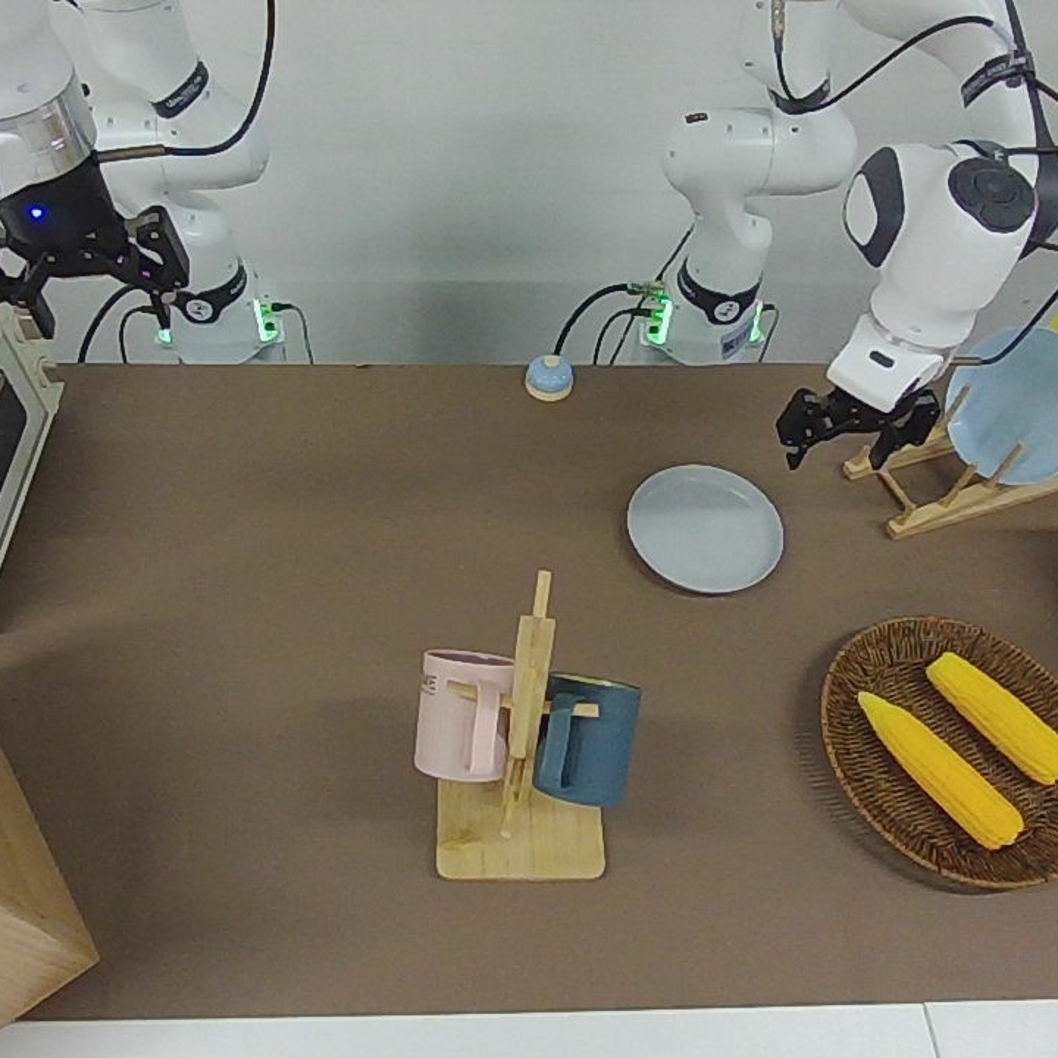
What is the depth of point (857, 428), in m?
0.911
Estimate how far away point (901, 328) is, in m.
0.772
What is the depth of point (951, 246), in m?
0.699
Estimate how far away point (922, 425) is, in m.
0.911
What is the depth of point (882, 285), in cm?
78.5
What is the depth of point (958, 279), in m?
0.715
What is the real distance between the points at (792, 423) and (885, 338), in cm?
13.8
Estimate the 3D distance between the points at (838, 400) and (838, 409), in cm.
1.1
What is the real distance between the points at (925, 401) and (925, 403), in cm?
0.2
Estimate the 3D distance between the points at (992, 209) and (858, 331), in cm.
14.6
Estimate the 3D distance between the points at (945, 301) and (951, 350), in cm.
6.6
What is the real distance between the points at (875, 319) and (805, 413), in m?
0.120
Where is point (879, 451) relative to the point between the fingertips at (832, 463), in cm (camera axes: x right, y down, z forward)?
4.5, -1.2, -1.4
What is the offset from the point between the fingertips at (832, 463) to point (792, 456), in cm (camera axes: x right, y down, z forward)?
-5.1, -0.6, -2.3
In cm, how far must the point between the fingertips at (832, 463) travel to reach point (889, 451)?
5.8
